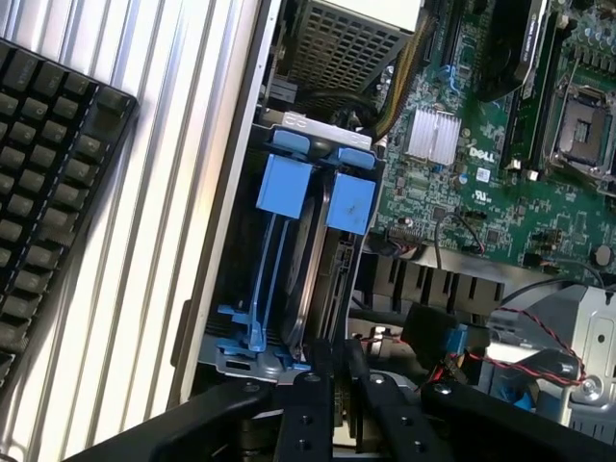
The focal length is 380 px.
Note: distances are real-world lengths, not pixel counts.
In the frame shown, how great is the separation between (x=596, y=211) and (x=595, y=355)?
0.17 meters

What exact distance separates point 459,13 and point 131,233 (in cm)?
35.1

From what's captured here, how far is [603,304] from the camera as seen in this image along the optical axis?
27.9cm

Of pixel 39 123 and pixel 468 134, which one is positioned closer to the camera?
pixel 39 123

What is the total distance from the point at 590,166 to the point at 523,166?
0.09 meters

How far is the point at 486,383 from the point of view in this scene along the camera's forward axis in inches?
10.26

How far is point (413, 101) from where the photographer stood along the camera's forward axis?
13.24 inches

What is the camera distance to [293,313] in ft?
0.64

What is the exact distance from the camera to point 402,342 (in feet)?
0.79

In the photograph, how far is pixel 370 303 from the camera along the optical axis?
249mm

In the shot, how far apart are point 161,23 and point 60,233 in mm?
192

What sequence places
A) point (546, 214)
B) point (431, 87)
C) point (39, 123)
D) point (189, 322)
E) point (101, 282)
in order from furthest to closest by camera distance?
point (546, 214), point (431, 87), point (101, 282), point (39, 123), point (189, 322)

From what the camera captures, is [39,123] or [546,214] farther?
[546,214]

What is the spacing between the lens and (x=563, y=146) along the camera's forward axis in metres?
0.36

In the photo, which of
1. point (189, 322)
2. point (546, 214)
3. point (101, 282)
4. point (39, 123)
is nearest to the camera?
point (189, 322)

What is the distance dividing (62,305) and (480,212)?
36.7 cm

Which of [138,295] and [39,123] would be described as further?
[138,295]

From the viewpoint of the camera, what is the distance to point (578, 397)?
27.6 cm

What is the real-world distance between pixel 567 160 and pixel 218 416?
1.326 ft

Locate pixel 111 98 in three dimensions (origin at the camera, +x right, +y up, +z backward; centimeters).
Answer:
(-14.7, 10.2, -28.0)

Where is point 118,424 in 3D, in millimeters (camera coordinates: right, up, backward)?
(-161, -162, -319)

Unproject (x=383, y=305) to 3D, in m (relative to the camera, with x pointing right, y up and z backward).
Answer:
(0.051, -0.047, -0.252)

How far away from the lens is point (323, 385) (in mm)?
103
